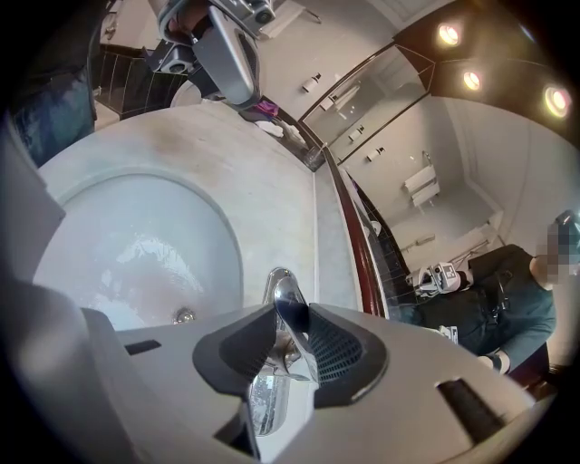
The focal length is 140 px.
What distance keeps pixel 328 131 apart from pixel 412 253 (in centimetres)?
154.5

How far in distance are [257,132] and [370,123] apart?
1024 millimetres

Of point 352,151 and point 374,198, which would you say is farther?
point 374,198

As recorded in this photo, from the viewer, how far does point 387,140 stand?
0.921 metres

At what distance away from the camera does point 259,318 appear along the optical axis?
0.082m

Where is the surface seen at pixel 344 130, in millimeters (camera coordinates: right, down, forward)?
(468, -917, 983)

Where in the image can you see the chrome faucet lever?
[291, 304]

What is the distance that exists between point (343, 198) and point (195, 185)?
377mm

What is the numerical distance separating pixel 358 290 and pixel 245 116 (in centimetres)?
79.6

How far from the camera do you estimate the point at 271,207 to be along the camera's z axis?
333 mm

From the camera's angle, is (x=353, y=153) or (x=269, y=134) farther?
(x=353, y=153)

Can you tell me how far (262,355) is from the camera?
0.251ft

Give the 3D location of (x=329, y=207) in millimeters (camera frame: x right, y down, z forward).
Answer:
(121, -85, 424)

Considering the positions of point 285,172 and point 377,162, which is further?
point 377,162

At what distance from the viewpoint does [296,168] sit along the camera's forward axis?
59.9 centimetres

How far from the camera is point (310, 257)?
0.332 metres

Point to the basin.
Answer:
(136, 254)

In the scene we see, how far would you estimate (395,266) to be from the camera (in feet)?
4.533

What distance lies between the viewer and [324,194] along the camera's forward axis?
0.497 metres
